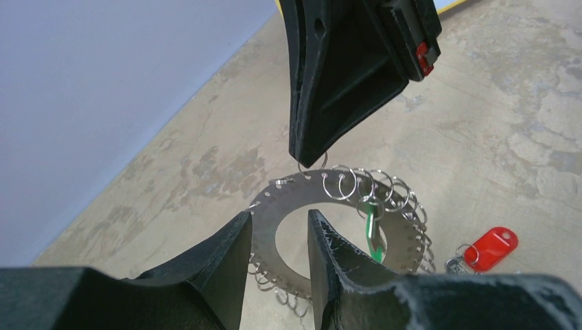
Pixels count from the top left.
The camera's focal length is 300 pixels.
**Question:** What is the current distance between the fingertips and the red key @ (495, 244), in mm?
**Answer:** Estimated at 206mm.

